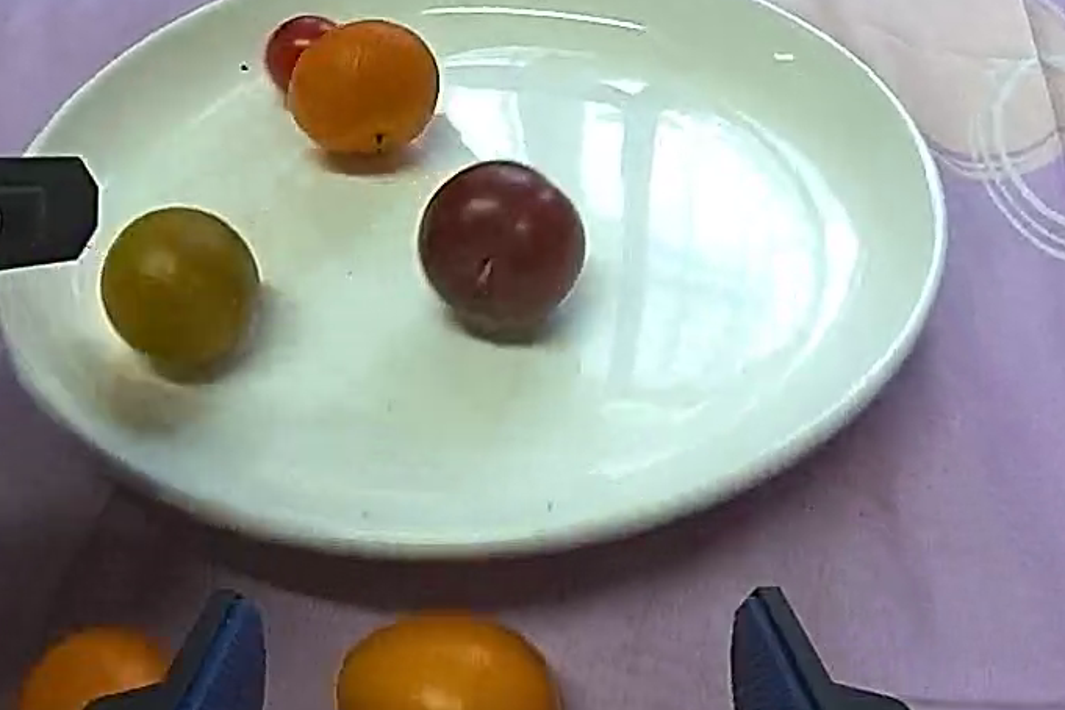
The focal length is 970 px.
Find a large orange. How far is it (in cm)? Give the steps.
Location: (360, 91)
Endpoints: (288, 89), (438, 89)
Span in the image = 438 − 288 = 150 px
Physical span ≈ 4.5 cm
Distance from the camera = focal length × physical span / span in the image = 970 × 4.5 / 150 = 29.1 cm
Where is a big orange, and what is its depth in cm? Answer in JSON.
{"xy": [91, 663], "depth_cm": 15.5}
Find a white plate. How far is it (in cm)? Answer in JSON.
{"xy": [751, 183], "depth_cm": 27.3}
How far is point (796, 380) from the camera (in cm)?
21.5
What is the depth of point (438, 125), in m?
0.303
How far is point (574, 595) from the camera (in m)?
0.196
